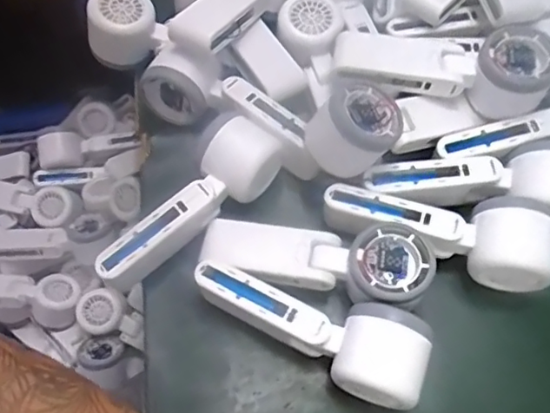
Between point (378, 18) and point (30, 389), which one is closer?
point (30, 389)

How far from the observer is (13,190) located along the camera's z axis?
28.62 inches

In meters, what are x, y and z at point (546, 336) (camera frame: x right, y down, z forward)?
(0.196, 0.094, 0.416)

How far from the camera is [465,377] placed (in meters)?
0.40

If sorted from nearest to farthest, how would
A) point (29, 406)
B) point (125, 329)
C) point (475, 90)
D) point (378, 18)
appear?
point (29, 406)
point (475, 90)
point (378, 18)
point (125, 329)

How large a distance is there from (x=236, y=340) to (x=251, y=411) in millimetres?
49

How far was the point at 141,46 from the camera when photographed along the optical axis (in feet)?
1.58

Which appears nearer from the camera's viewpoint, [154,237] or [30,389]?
[30,389]

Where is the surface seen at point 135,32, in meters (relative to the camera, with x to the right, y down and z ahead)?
(-0.118, -0.146, 0.466)

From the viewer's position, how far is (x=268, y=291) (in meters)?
0.38

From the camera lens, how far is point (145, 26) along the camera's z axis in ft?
1.53

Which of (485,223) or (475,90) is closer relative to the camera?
(485,223)

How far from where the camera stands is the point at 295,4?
0.47m

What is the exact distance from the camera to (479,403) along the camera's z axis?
396 mm

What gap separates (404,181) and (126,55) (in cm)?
26.0

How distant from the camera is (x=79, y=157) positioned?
740 mm

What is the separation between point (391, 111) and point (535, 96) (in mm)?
124

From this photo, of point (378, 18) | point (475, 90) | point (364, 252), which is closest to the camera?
point (364, 252)

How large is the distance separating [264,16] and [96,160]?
371 mm

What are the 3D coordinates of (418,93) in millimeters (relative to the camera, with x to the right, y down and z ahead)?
(113, -90, 447)

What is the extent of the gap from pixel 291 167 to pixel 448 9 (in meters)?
0.19

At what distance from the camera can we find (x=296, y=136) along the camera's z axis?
1.456 feet

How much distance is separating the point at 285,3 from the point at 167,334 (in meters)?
0.29
